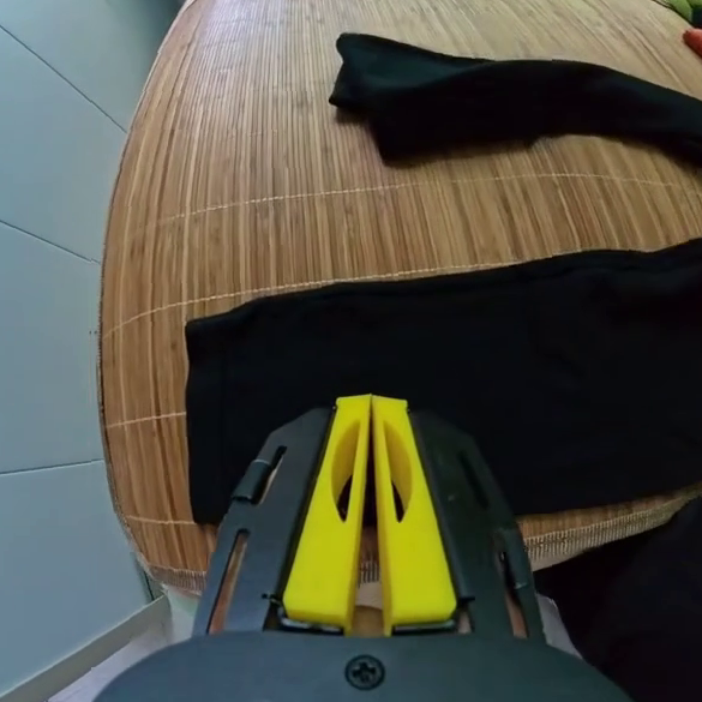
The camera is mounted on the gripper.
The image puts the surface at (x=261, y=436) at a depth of 19.1 cm.
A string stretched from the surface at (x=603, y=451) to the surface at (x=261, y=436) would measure 21.3 cm.
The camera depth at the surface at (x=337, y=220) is 22.8 cm.
